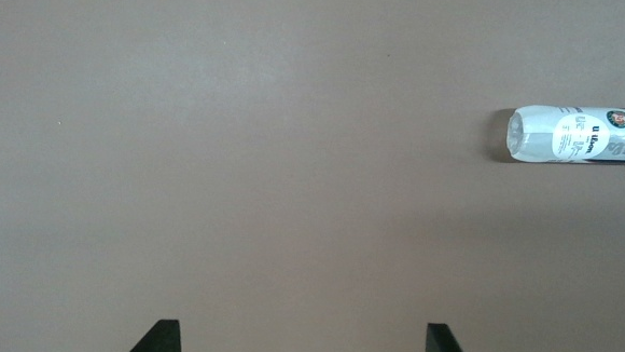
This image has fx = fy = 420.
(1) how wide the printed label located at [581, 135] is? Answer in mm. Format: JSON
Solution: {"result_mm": 69}
